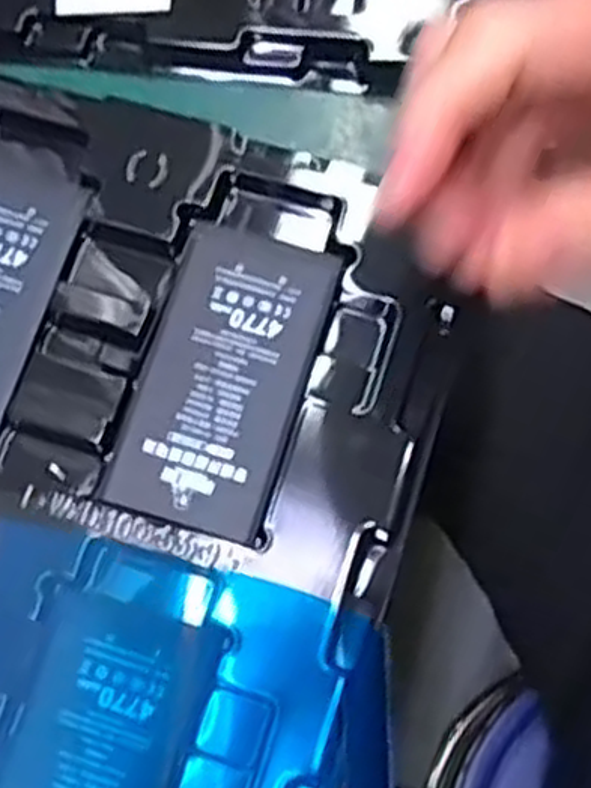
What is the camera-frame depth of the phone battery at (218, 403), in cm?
31.4
